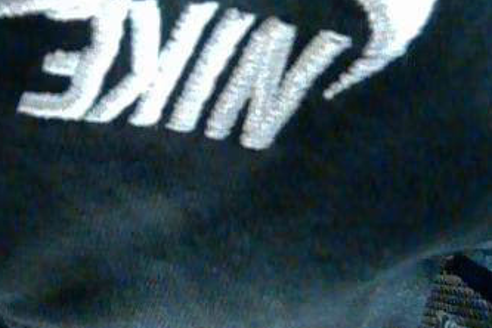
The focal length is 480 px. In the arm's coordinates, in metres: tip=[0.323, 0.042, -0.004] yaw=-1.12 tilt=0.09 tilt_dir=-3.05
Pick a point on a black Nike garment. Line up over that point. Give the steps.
Black Nike garment: pixel (173, 198)
Spot straight below the gripper: (201, 266)
Gap right in the image ≈ -0.004 m
Gap up in the image ≈ 0.026 m
Image right, in the arm's axes = (cos(yaw), sin(yaw)) = (cos(-1.12), sin(-1.12)) = (0.436, -0.900)
Image up, in the arm's axes = (-sin(yaw), cos(yaw)) = (0.900, 0.436)
Move = gap right · image right + gap up · image up = -0.004 · (0.436, -0.900) + 0.026 · (0.900, 0.436) = (0.022, 0.015) m
New position = tip + move = (0.323, 0.042) + (0.022, 0.015) = (0.345, 0.057) m
Distance to move = √(0.022² + 0.015²) = 0.027 m
Lined up before moving (within 0.02 m)? 0.027 ≥ 0.02, so no
